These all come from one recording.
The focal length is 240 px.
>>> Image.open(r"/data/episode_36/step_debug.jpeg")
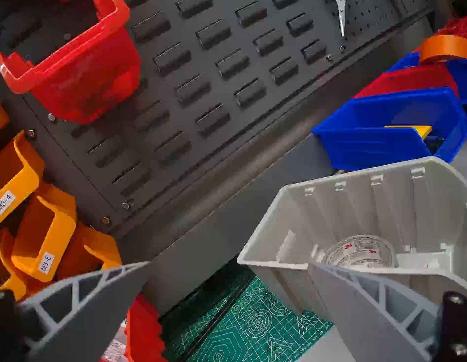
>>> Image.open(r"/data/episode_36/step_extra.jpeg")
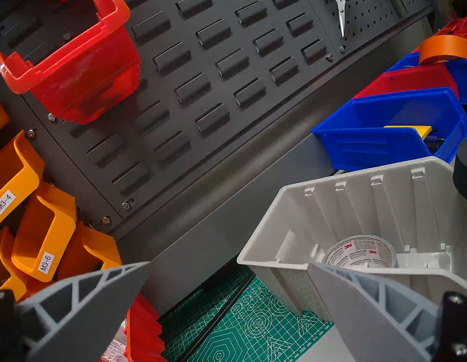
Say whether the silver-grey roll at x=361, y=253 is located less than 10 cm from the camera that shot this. nope
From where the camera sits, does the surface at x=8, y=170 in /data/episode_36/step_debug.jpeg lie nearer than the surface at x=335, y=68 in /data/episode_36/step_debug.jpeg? yep
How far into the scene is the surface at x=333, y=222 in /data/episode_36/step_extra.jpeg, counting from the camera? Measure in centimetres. 32.8
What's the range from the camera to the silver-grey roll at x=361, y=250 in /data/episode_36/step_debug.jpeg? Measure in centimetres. 30.2
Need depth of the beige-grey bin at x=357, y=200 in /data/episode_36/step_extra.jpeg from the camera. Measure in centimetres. 29.5
